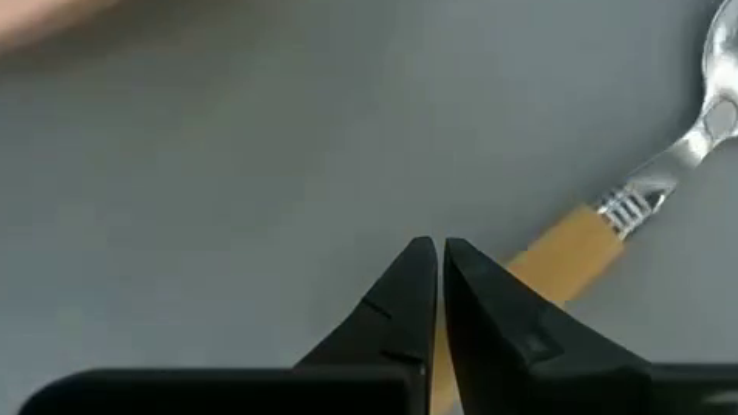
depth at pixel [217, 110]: 130 mm
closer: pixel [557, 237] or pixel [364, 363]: pixel [364, 363]
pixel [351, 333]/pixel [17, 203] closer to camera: pixel [351, 333]
